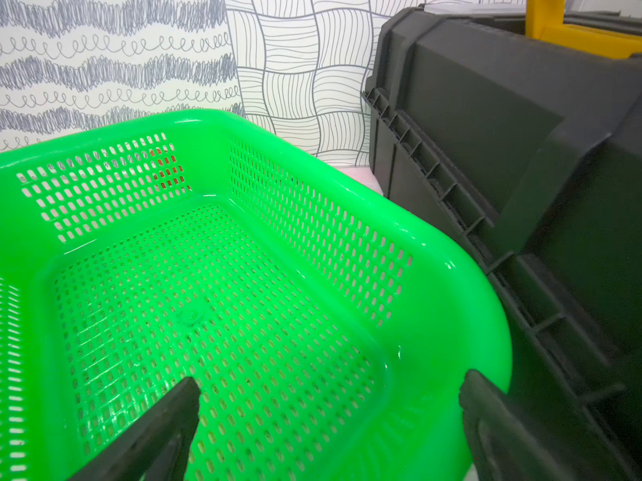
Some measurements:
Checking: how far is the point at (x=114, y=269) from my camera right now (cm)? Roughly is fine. 27
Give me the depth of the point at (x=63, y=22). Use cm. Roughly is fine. 31
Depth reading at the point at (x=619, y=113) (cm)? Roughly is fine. 9
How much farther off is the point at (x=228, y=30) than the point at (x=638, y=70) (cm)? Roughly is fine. 23
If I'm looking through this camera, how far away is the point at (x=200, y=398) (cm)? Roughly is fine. 19
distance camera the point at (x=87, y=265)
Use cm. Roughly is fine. 28
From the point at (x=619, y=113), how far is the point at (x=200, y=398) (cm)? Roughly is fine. 26
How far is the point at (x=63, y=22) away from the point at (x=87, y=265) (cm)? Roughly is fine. 27
